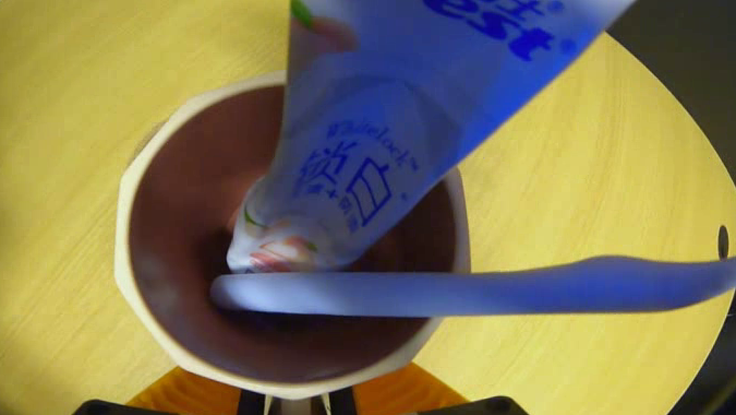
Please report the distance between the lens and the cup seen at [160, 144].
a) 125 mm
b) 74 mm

b

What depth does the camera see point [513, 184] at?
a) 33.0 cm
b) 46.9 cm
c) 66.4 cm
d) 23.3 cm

d

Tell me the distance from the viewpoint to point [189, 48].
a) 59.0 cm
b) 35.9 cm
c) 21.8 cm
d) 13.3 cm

c

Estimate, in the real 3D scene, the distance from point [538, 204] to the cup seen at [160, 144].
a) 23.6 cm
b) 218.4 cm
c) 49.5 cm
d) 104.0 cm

a

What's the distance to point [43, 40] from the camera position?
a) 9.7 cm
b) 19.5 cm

b

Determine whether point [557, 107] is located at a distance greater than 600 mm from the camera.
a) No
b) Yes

a

